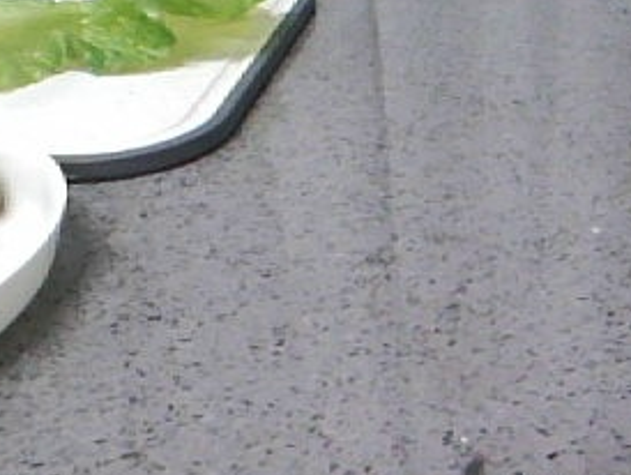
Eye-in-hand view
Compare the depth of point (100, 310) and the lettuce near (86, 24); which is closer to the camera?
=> Point (100, 310) is in front.
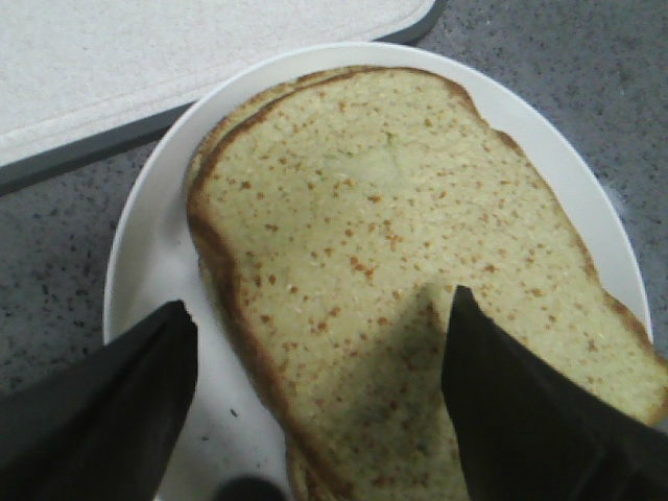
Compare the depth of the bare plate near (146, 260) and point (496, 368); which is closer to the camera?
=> Point (496, 368) is in front.
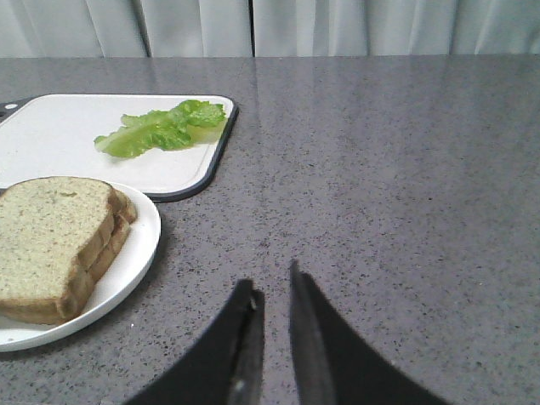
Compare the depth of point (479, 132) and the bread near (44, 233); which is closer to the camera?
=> The bread near (44, 233) is in front.
